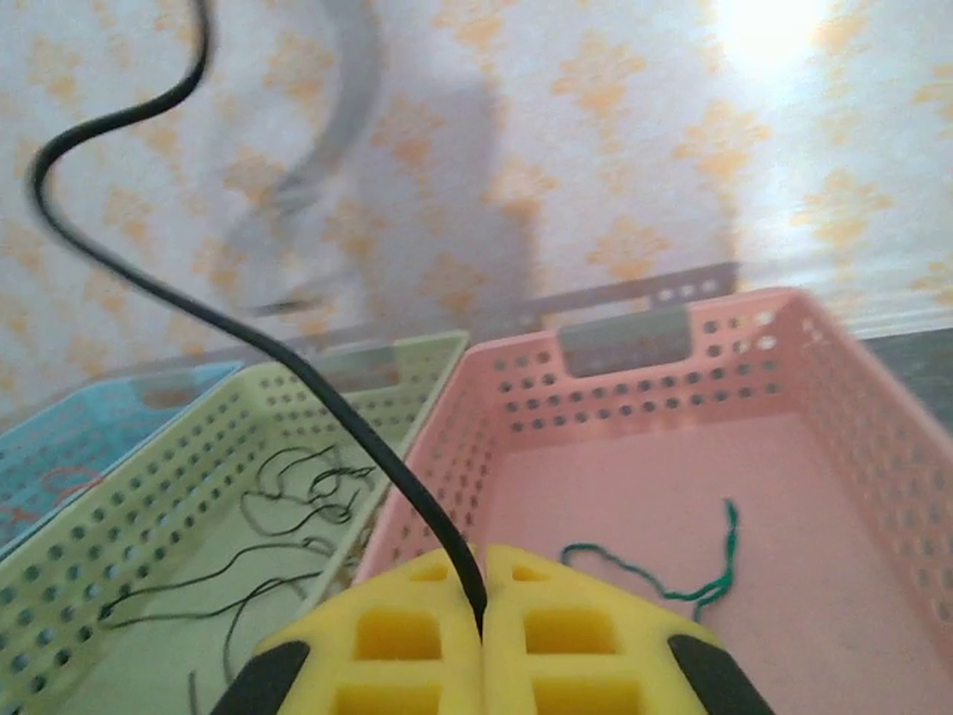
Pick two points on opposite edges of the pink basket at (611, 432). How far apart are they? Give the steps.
Physical span: about 15.7 cm
Edges: (676, 587), (822, 311)
Span in the image = sqrt((822 - 676)^2 + (587 - 311)^2) = 312 px
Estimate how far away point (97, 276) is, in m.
0.567
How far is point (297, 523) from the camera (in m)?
0.398
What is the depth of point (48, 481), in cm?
51.3
